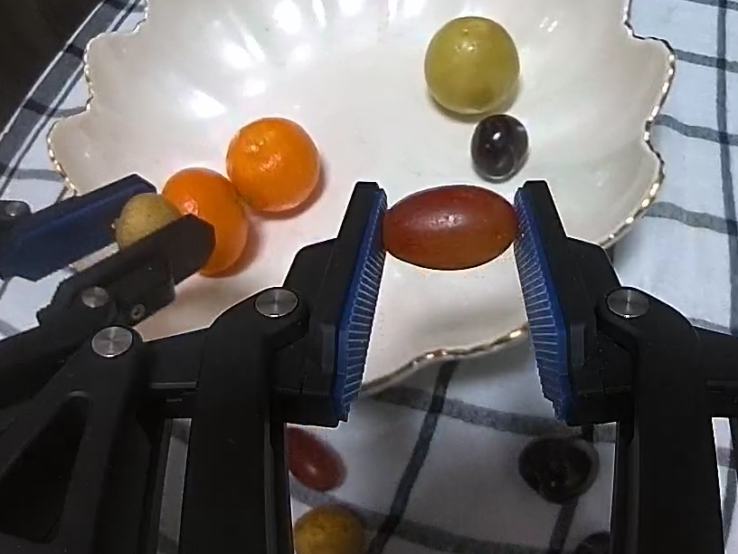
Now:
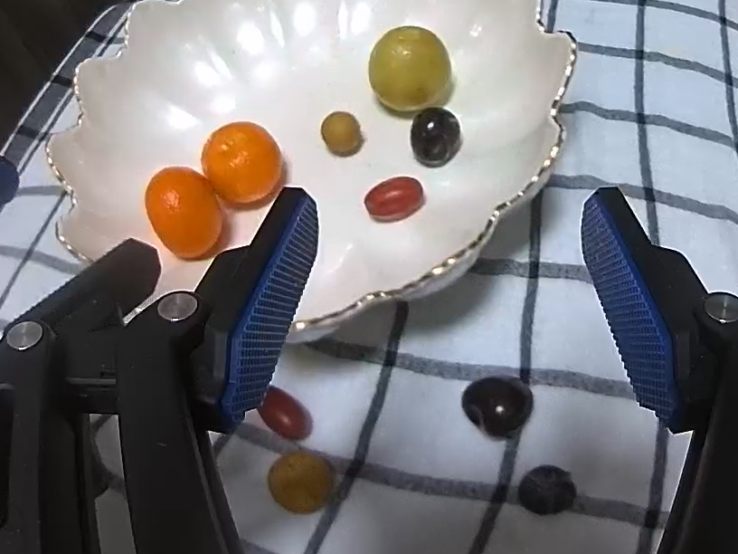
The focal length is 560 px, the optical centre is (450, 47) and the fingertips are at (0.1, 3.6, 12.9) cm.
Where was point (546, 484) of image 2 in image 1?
[600, 551]
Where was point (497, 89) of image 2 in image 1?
[571, 95]
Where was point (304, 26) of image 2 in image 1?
[349, 7]
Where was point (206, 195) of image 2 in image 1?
[230, 201]
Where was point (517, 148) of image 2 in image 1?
[597, 168]
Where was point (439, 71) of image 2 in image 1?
[508, 71]
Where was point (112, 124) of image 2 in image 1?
[126, 105]
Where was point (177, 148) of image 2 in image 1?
[198, 136]
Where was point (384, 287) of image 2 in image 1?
[447, 345]
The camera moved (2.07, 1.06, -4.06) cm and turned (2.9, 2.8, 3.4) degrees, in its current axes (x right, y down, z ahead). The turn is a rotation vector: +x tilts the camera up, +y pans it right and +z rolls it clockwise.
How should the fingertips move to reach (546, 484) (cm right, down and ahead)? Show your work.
Match in image 1: (600, 551)
Lens distortion: too large to triangulate
Depth ≈ 15.6 cm
Right of the camera ≈ 3.5 cm
Down from the camera ≈ 16.0 cm
Offset = (right, down, depth) − fingertips = (3.5, 16.0, 15.6) − (0.1, 3.6, 12.9) = (3.4, 12.4, 2.7) cm
Would closing now pinch that exact spot? no
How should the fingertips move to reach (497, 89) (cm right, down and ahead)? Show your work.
Match in image 1: (571, 95)
Lens distortion: small
Without the rotation = (571, 95) rotated by (-2.9, -2.8, -3.4) degrees = (547, 117)
Shift in x = 547 − 497 = 50 px
Pixels from centre = 547 − 450 = 97 px
Depth = (focal length × move right − pixels from centre × move ahead) / shift = (560 × 2.07 − 97 × (-4.06)) / 50 = (1159.2 − (-393.82)) / 50 = 1553.02 / 50 = 31.1 cm
Right of the camera = (x − centre x) × depth / focal length = (497 − 450) × 31.1 / 560 = 2.6 cm
Down from the camera = (y − centre y) × depth / focal length = (89 − 47) × 31.1 / 560 = 2.3 cm
Offset = (right, down, depth) − fingertips = (2.6, 2.3, 31.1) − (0.1, 3.6, 12.9) = (2.5, -1.3, 18.2) cm
Would closing now pinch that exact spot? no
